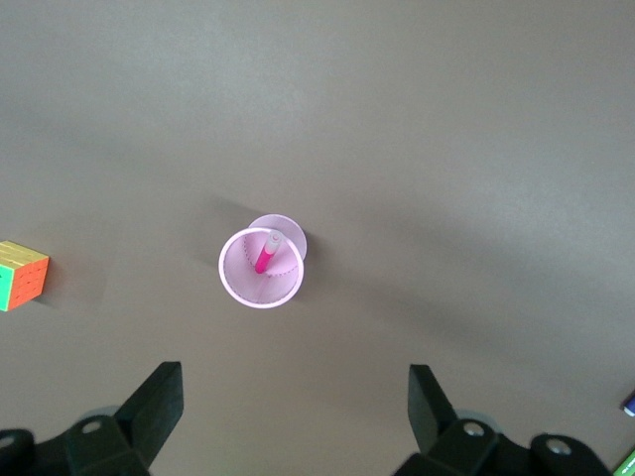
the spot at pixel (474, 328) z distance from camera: 0.519 m
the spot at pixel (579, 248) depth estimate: 0.487 m
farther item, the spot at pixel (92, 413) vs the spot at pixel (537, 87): the spot at pixel (92, 413)
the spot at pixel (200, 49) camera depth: 0.443 m
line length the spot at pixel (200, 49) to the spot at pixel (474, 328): 0.493 m
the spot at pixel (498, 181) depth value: 0.470 m
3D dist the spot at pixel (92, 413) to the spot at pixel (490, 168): 0.655 m
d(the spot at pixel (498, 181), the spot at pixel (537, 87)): 0.114 m
